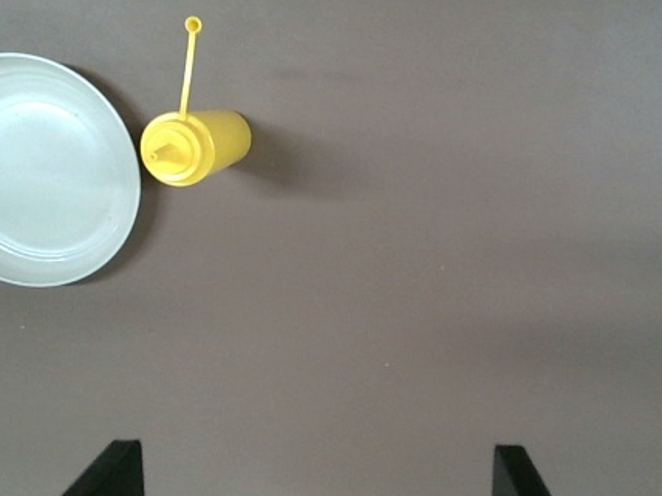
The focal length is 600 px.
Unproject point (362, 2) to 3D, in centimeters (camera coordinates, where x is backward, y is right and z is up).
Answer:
(-48.1, 2.6, 20.0)

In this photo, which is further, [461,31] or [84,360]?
[84,360]

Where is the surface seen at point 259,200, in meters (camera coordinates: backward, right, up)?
(-0.527, -0.062, 0.042)

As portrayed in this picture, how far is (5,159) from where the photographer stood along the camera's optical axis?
0.53 meters

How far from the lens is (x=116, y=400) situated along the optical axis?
58.7 cm

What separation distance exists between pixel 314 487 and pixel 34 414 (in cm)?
28.2

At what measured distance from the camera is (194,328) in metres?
0.56

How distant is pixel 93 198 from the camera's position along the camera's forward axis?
0.53 m

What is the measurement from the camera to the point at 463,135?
1.639ft

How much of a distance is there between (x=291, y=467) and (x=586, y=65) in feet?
1.49

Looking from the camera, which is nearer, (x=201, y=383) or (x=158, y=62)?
(x=158, y=62)

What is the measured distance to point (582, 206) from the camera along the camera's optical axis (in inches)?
19.92

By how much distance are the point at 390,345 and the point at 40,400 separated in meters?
0.34

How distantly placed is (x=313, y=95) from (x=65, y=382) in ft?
1.19

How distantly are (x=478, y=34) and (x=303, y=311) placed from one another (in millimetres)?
282

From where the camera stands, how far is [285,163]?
0.52 metres

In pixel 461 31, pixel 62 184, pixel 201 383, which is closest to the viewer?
pixel 461 31

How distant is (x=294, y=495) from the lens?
59.6 cm

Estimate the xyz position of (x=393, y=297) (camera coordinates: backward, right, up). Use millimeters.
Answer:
(-538, 57, -45)

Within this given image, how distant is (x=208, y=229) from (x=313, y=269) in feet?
0.33

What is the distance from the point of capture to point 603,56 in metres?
0.48

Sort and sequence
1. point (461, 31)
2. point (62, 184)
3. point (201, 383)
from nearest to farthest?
1. point (461, 31)
2. point (62, 184)
3. point (201, 383)

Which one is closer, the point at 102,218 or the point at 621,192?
the point at 621,192
